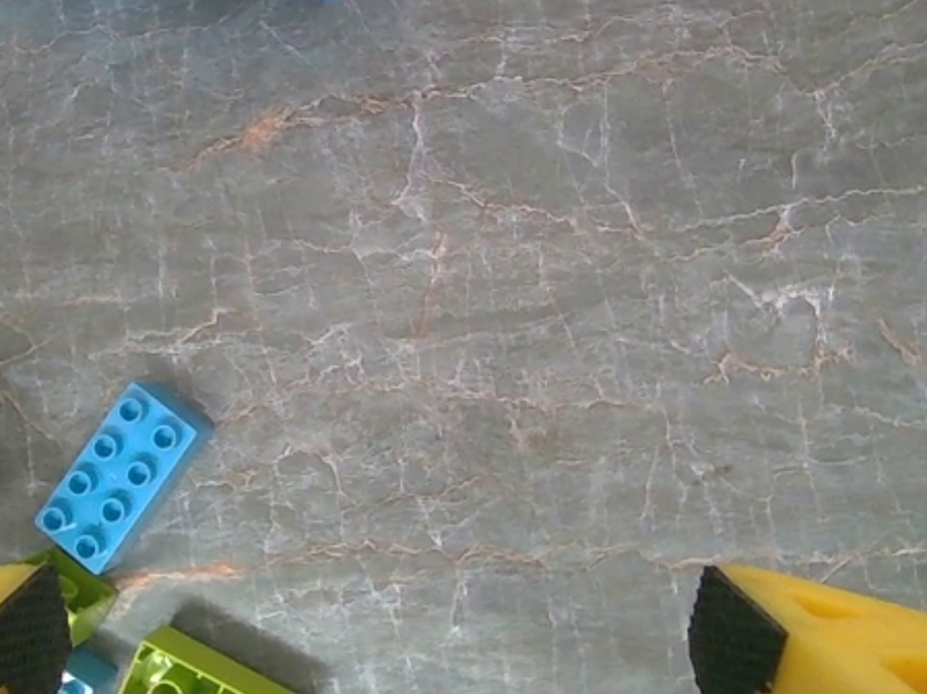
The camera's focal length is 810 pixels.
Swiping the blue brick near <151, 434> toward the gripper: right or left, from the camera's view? Right.
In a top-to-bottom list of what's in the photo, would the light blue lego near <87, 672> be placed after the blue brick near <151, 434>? Yes.
